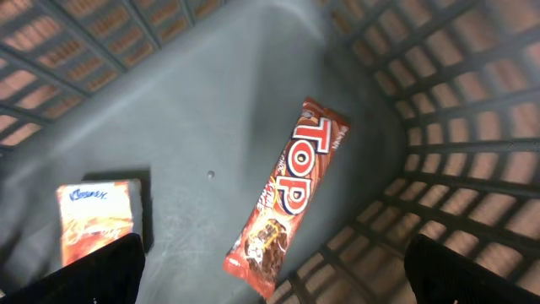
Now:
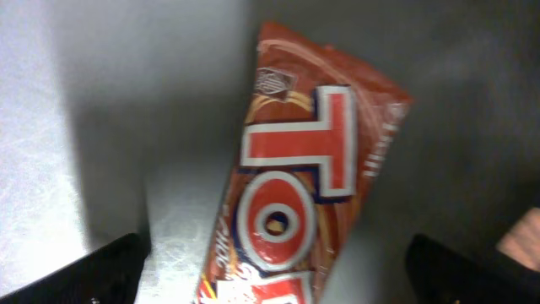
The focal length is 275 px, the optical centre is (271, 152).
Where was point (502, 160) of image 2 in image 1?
[384, 169]
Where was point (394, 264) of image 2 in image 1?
[341, 202]
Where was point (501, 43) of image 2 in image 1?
[383, 128]
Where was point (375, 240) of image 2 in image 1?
[335, 189]
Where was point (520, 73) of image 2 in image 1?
[390, 139]
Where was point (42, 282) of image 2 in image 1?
on the gripper
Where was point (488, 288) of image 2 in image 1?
on the gripper
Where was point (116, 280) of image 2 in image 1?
on the gripper
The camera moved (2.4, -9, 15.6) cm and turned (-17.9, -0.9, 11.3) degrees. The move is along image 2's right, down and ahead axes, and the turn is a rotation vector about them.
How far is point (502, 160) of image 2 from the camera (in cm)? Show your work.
Same point in image 1: (384, 169)
Lens distortion: small
Corrected for the turn = (384, 169) rotated by (17.9, 0.9, -11.3) degrees = (387, 57)
Parallax in x = 387 − 502 = -115 px
Pixels from centre = 387 − 271 = 116 px
Depth = (focal length × move right − pixels from centre × move ahead) / parallax = (275 × 2.4 − 116 × 15.6) / (-115) = (660 − 1809.6) / (-115) = -1149.6 / (-115) = 10.0 cm
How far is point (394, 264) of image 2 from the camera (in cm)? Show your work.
Same point in image 1: (341, 202)
Lens distortion: small
Corrected for the turn = (341, 202) rotated by (17.9, 0.9, -11.3) degrees = (346, 101)
Parallax in y = 101 − 264 = -163 px
Pixels from centre = 101 − 152 = -51 px
Depth = (focal length × move down − pixels from centre × move ahead) / parallax = (275 × (-9) − (-51) × 15.6) / (-163) = (-2475 − (-795.6)) / (-163) = -1679.4 / (-163) = 10.3 cm
